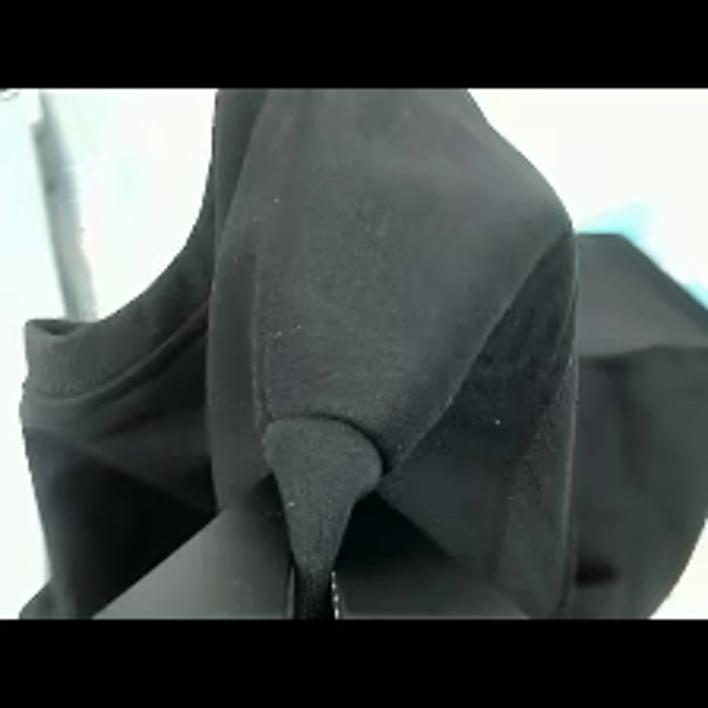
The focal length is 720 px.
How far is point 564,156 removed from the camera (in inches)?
25.35

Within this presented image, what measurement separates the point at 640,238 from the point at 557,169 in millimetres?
114

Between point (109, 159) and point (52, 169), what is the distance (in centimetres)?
7.2

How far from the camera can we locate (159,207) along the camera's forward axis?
2.378 feet

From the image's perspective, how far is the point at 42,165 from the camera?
83.9 centimetres

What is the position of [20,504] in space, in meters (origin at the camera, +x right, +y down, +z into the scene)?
(-0.200, 0.078, 0.505)

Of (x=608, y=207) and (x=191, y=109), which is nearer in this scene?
(x=608, y=207)

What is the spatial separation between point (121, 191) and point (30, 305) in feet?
0.57

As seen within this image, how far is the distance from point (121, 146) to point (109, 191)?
8.7cm

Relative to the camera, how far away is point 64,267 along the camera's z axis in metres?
0.69

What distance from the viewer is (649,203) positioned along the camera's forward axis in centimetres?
58.3

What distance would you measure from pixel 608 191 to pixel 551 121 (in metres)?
0.12

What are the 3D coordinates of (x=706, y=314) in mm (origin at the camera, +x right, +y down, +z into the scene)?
(271, -53, 495)

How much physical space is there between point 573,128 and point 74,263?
48.3 centimetres

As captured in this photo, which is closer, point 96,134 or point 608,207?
point 608,207

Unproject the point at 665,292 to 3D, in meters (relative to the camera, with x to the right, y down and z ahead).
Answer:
(0.254, -0.071, 0.516)

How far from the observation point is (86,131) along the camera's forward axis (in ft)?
2.86

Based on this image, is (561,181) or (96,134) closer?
(561,181)

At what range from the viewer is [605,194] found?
60.2 centimetres

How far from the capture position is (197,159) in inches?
30.27

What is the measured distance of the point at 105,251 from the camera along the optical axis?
695mm
